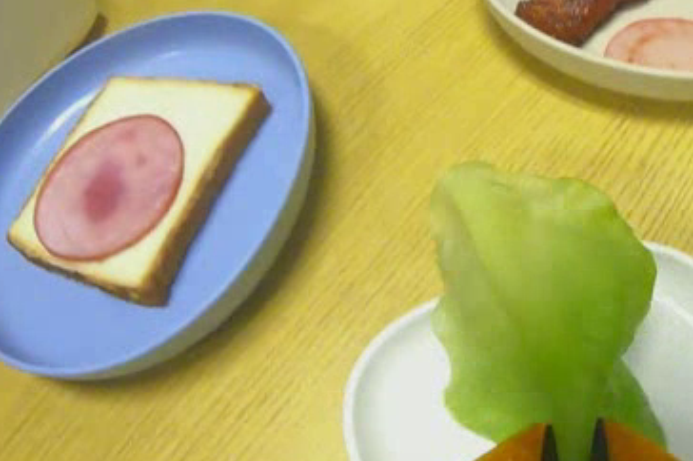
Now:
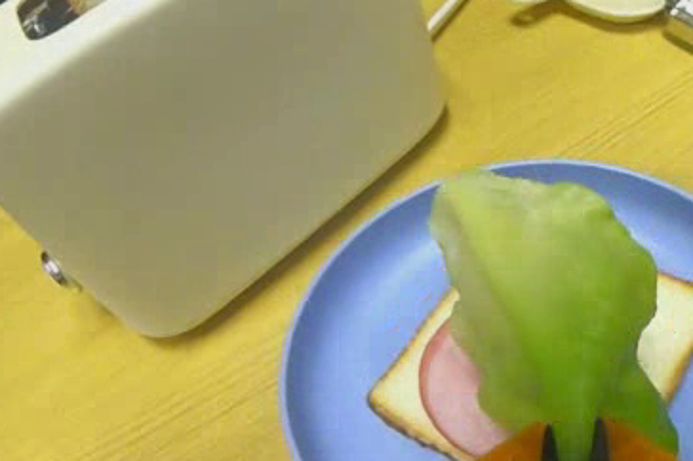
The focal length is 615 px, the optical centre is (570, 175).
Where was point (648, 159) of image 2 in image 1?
[242, 12]
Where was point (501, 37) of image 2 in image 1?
out of view
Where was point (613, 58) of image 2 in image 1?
out of view
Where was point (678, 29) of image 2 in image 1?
out of view
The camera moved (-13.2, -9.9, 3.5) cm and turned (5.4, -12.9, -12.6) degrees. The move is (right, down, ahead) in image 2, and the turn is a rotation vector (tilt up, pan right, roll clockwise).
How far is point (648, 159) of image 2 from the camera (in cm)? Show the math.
Same point in image 1: (242, 12)
Lens distortion: too large to triangulate
Estimated depth ≈ 31.9 cm
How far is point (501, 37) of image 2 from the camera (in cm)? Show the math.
Same point in image 1: out of view, so can't triangulate
Estimated depth ≈ 39.3 cm
